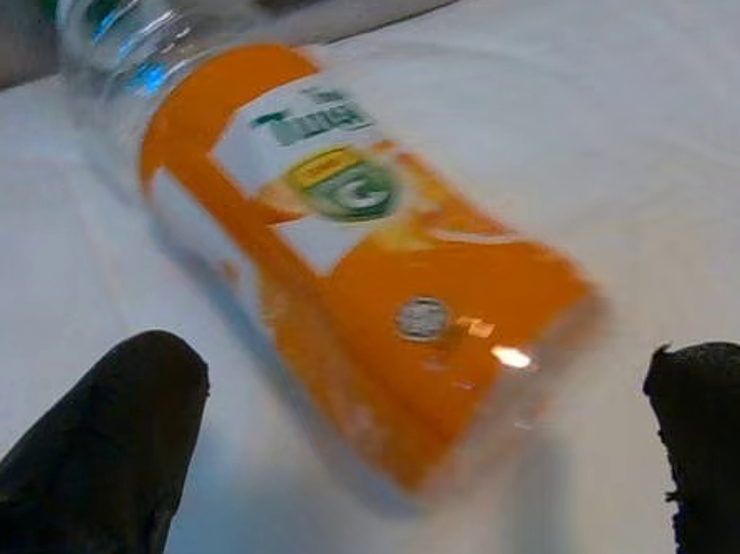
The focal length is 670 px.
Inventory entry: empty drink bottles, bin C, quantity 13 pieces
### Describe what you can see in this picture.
A clear bottle with an orange label lies on its side on a white surface. The label has green lettering and a green and yellow emblem. Two dark gripper fingers reach in from the lower left and lower right, and the picture is a little blurry.

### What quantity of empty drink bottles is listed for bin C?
13 pieces

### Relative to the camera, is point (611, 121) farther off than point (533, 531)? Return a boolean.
true

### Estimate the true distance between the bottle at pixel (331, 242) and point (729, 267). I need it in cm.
13 cm

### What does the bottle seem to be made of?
Clear plastic

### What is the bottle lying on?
A white surface

